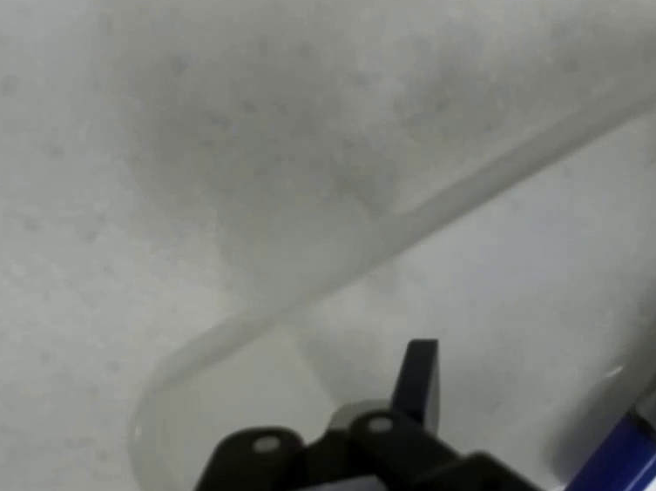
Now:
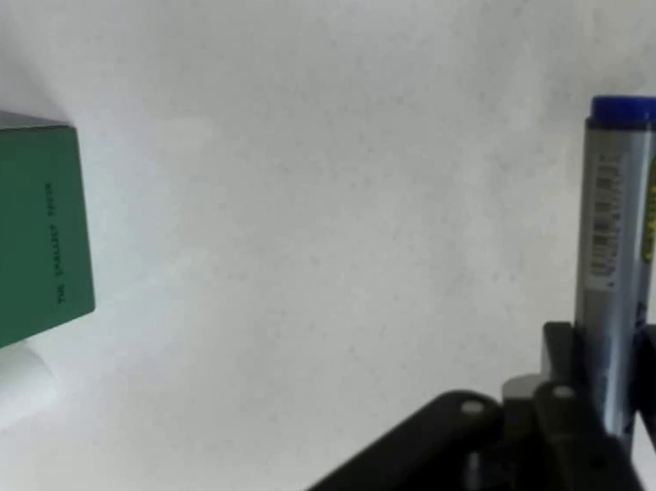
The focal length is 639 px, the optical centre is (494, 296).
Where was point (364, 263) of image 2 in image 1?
out of view
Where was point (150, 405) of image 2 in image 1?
out of view
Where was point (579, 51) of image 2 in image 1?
[200, 297]
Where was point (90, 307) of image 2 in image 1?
out of view
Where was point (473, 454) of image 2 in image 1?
on the gripper
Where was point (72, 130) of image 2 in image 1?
out of view
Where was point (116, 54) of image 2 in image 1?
out of view
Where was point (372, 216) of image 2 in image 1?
out of view
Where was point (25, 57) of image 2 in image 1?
out of view
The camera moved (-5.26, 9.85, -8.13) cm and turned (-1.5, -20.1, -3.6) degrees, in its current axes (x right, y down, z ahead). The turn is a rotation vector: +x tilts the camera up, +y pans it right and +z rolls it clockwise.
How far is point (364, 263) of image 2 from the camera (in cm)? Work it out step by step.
Match in image 1: out of view, so can't triangulate
Depth: about 34.6 cm
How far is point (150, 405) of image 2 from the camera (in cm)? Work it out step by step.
Match in image 1: out of view, so can't triangulate
Depth: about 43.5 cm
